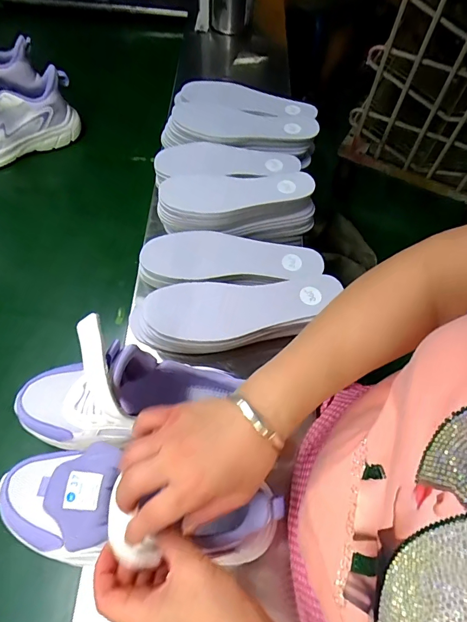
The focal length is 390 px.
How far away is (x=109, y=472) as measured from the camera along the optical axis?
321 mm

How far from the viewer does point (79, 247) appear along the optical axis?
2.118ft

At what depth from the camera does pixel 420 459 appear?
189 mm

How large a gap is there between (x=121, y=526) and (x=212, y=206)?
0.39 meters

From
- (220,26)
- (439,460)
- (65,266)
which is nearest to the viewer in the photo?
(439,460)

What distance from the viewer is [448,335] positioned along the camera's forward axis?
0.22m

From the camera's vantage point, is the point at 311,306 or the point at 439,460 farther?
the point at 311,306

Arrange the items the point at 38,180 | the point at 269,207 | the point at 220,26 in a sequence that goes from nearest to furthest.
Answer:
the point at 269,207
the point at 38,180
the point at 220,26

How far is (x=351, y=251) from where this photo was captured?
3.800 ft

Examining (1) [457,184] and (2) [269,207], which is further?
(1) [457,184]

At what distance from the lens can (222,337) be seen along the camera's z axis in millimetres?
443

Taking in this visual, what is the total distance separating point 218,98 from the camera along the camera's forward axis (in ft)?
2.21

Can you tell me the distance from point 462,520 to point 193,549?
0.18 meters

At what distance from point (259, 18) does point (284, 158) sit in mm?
640

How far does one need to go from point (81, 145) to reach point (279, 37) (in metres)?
0.69

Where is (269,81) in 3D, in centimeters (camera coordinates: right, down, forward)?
(9.5, -60.7, 103.9)

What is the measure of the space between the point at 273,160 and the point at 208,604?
0.56 meters

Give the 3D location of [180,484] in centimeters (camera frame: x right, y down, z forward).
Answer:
(-3.4, 11.2, 25.5)

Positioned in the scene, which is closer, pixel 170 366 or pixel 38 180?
pixel 170 366

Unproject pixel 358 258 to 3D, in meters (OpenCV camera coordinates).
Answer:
(0.370, -0.154, 1.162)

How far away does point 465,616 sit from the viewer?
14.3 centimetres

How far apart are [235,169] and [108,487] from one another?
0.46m

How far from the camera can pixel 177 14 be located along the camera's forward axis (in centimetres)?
98.9
